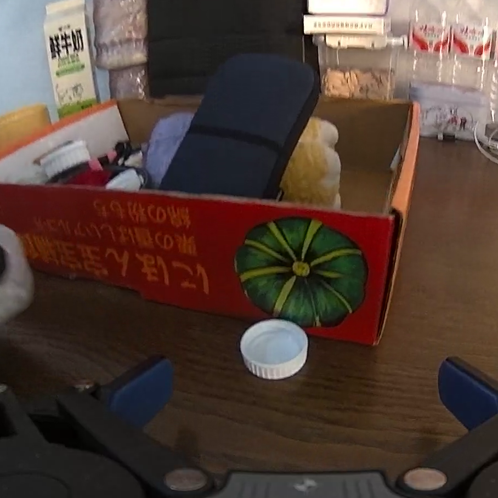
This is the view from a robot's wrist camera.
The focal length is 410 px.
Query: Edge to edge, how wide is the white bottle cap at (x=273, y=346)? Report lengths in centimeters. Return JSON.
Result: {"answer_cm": 3.0}
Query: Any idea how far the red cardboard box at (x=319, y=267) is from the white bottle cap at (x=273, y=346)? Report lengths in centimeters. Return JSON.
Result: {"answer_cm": 4.2}
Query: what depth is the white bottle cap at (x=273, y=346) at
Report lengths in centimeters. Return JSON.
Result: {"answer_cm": 17.9}
